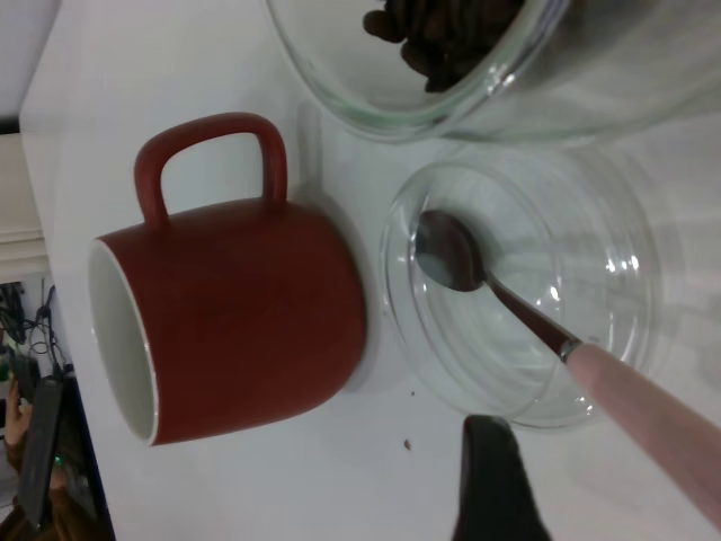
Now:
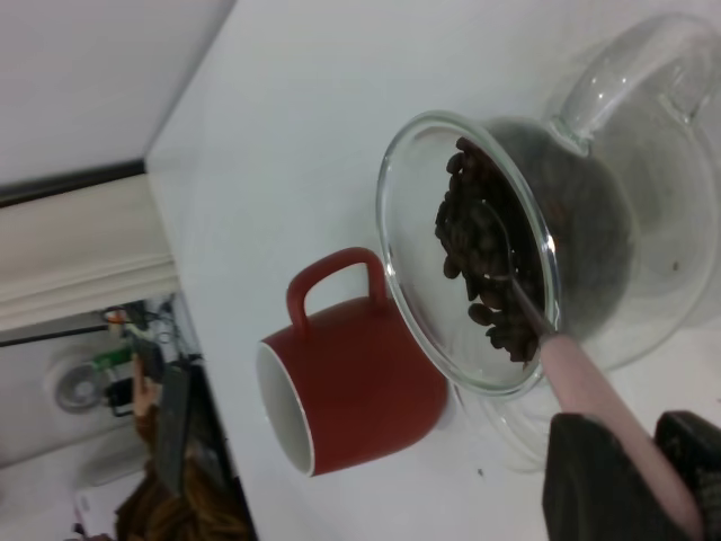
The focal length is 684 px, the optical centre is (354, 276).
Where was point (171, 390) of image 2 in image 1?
[42, 407]
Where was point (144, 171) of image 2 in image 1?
[18, 130]
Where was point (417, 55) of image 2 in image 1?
out of view
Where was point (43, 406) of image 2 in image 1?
out of view
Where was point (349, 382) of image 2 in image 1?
[223, 298]
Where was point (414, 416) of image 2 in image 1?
[317, 359]
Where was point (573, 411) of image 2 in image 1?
on the gripper
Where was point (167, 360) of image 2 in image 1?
[42, 374]
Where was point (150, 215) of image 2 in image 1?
[16, 180]
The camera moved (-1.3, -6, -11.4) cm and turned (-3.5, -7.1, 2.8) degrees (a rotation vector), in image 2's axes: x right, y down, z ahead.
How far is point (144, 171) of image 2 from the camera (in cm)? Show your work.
Match in image 1: (18, 130)
Lens distortion: small
With the camera's turn undone = (18, 130) rotated by (3.5, 7.1, -2.8) degrees = (107, 108)
Parallax in y = 108 − 171 = -63 px
Pixels from centre = 108 − 276 = -168 px
Depth = (focal length × move down − pixels from centre × move ahead) ÷ parallax = (684 × (-6) − (-168) × (-11.4)) ÷ (-63) = (-4104 − 1915.2) ÷ (-63) = -6019.2 ÷ (-63) = 95.5 cm
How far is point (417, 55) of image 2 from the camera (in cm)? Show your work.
Match in image 1: out of view, so can't triangulate
Depth by eye ≈ 32.6 cm
